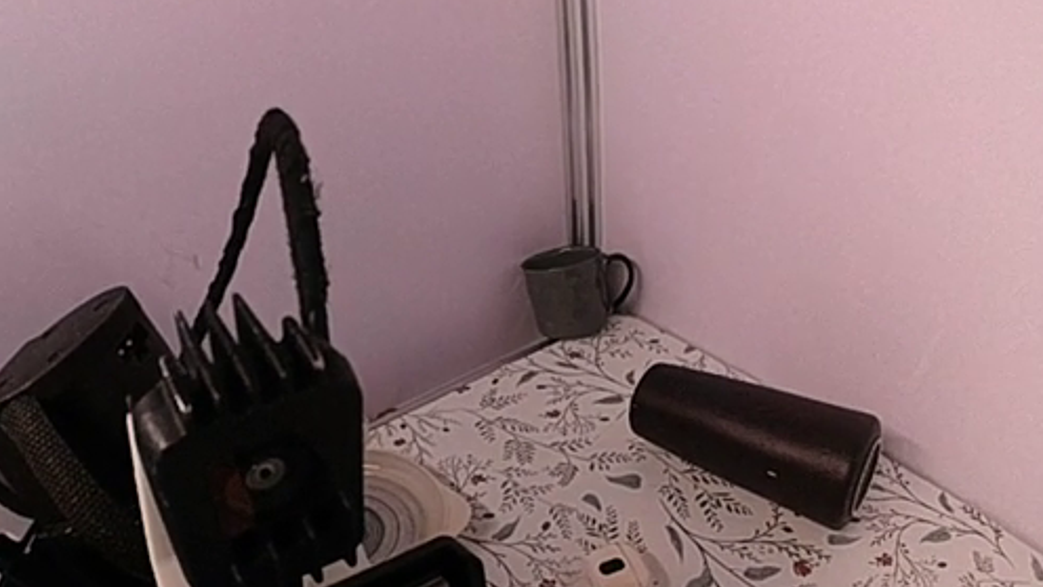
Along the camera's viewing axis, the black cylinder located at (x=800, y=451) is 52 cm out.
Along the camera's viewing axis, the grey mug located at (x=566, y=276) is 78 cm out.
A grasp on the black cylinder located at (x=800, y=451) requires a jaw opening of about 8 cm.
